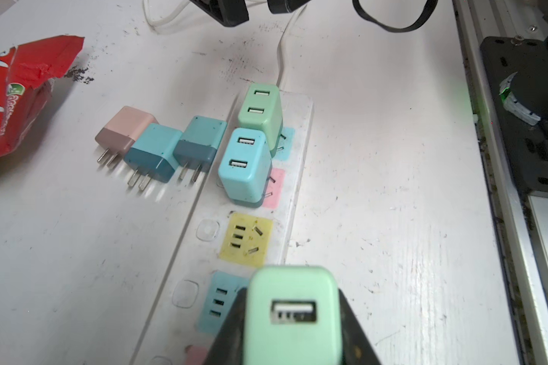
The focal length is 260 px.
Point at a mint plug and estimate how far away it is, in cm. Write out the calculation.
Position in the image: (291, 310)
Opposite edges: (244, 326), (342, 326)
Apparent size = 342 - 244 = 98 px
Real size ~ 2.6 cm
Depth = focal length * real size / apparent size = 260 * 2.6 / 98 = 6.9 cm
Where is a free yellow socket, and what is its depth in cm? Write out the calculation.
Position in the image: (245, 239)
Opposite edges: (225, 235), (267, 245)
Apparent size = sqrt((267 - 225)**2 + (245 - 235)**2) = 43 px
Real size ~ 3.3 cm
Depth = focal length * real size / apparent size = 260 * 3.3 / 43 = 20.0 cm
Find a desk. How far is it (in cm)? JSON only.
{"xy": [381, 167], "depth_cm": 25.2}
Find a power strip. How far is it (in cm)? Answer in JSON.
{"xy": [194, 259], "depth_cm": 18.9}
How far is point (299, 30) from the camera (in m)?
0.363
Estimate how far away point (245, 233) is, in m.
0.196
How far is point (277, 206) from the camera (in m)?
0.206
